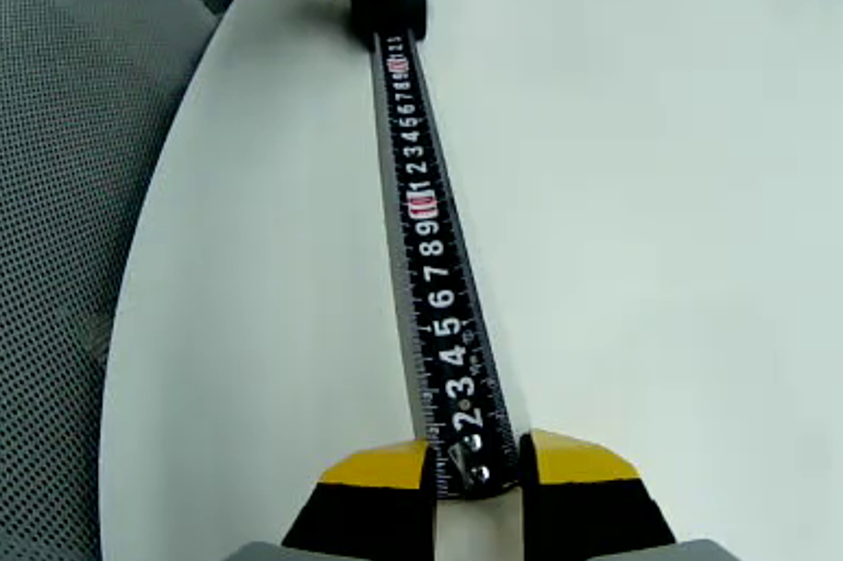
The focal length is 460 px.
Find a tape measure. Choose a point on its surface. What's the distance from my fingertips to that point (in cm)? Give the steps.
Where the fingertips would meet: at (476, 432), depth ≈ 12.5 cm
Tape measure: at (464, 422), depth ≈ 11.8 cm
Ahead = object depth - fingertip depth = 11.8 - 12.5 = -0.7 cm
Right of the fingertips ≈ -0.4 cm
Down from the fingertips ≈ -0.7 cm
Distance = √(ahead² + right² + down²) = √((-0.7)² + (-0.4)² + (-0.7)²) = 1.1 cm
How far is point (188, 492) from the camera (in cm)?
11.8
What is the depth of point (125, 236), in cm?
21.2
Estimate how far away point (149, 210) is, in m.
0.20
